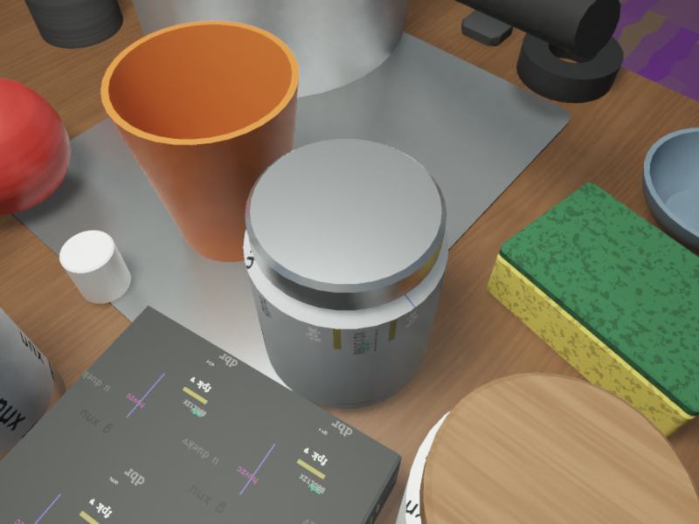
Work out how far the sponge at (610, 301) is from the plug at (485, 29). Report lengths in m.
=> 0.249
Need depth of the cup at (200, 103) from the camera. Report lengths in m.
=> 0.304
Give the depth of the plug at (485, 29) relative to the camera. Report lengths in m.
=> 0.426
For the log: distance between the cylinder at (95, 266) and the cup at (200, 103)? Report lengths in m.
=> 0.097
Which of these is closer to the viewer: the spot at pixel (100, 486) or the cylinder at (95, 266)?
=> spot at pixel (100, 486)
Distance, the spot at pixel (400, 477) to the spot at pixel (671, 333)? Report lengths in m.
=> 0.129
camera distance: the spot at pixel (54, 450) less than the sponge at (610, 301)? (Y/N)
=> Y.
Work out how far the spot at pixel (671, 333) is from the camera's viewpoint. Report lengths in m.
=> 0.251
